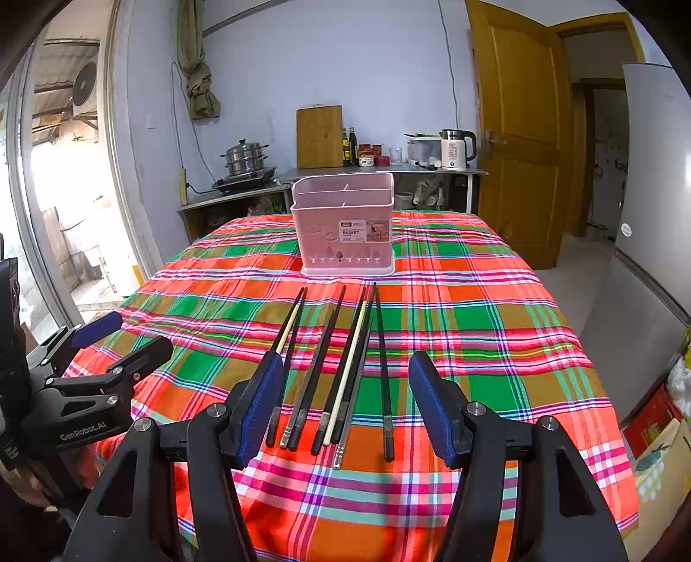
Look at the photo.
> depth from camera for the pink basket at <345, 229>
37.1 cm
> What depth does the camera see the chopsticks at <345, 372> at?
24.7 cm
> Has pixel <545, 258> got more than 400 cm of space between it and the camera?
no
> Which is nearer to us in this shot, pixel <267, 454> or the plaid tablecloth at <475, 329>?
pixel <267, 454>
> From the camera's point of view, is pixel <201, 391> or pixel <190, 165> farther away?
pixel <190, 165>
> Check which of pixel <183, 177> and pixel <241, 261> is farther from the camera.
pixel <183, 177>
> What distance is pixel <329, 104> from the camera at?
148.3 cm
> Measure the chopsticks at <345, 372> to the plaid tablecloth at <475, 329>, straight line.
15.2 cm
